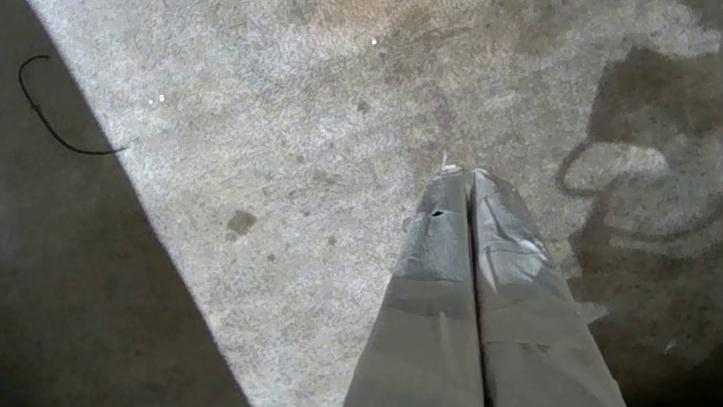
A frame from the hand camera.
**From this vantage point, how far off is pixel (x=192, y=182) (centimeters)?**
48.9 centimeters

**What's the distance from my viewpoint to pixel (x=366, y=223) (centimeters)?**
48.1 centimeters

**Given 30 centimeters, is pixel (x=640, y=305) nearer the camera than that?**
No

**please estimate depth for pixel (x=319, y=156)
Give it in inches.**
18.5 inches

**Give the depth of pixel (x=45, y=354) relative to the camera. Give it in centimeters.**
55.4 centimeters

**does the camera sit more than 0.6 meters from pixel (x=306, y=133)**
No

